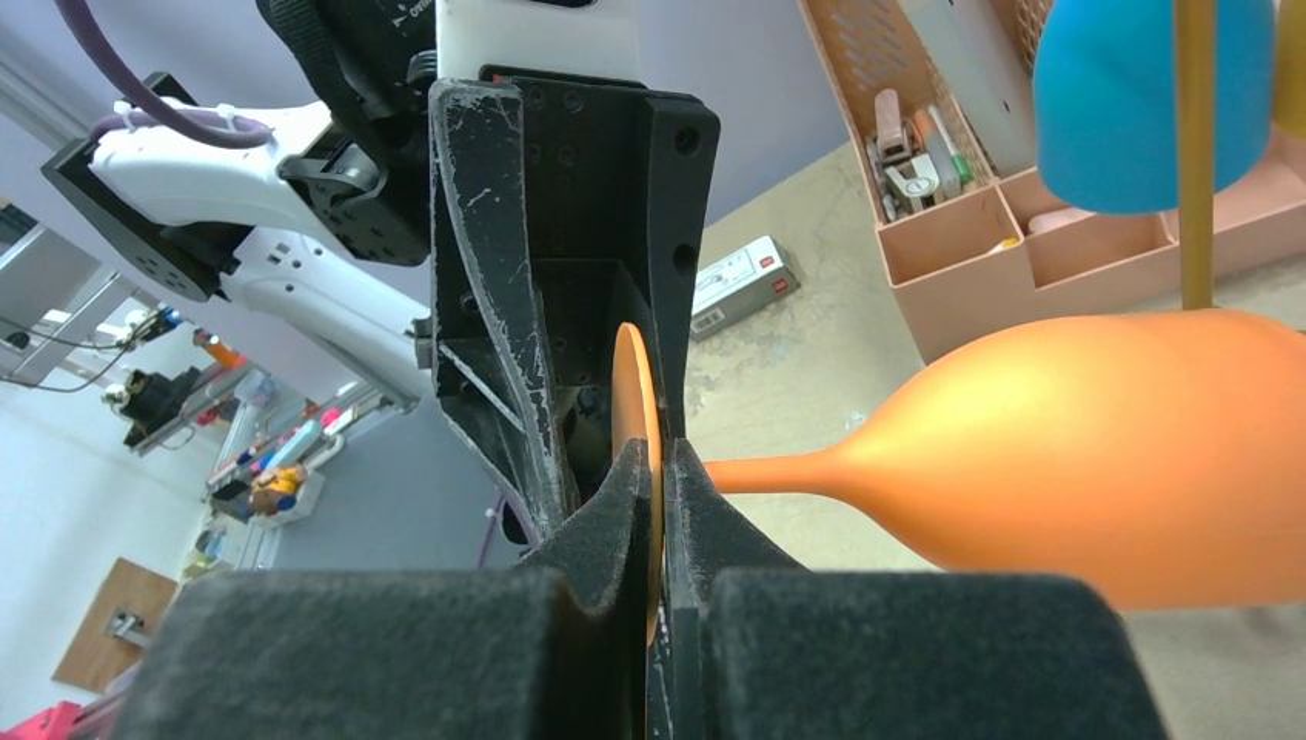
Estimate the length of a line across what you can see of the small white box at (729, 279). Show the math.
True span ≈ 5.9 cm
Edge pixels: (719, 260), (747, 314)
Apparent span = √((747 - 719)² + (314 - 260)²) = 61 px
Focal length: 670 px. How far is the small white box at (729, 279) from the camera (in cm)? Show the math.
Depth = focal length · true span / apparent span = 670 · 5.9 / 61 = 64.8 cm
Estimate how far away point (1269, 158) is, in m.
0.421
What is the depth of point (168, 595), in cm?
244.2
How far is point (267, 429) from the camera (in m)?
1.108
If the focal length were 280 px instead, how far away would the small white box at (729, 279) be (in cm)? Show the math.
Depth = focal length · true span / apparent span = 280 · 5.9 / 61 = 27.1 cm
